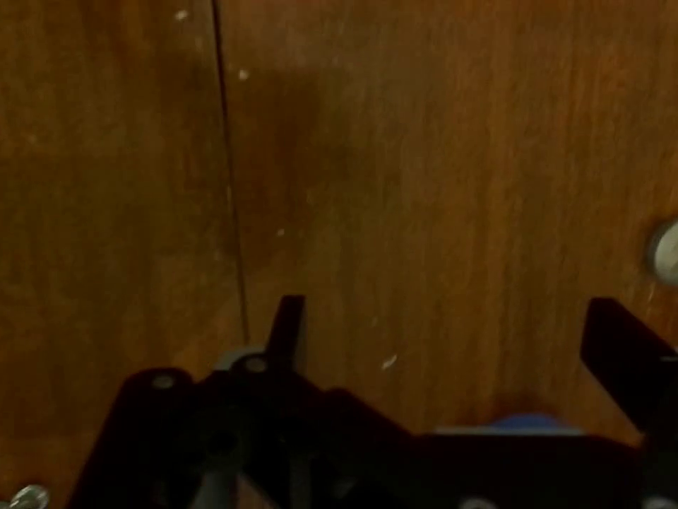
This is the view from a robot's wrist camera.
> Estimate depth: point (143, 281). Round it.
Looks like 0.29 m.
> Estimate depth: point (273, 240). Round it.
Looks like 0.30 m.
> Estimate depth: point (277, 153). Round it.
Looks like 0.28 m.
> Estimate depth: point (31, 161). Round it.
Looks like 0.27 m.
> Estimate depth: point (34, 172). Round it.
Looks like 0.27 m.
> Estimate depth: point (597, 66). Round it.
Looks like 0.30 m.
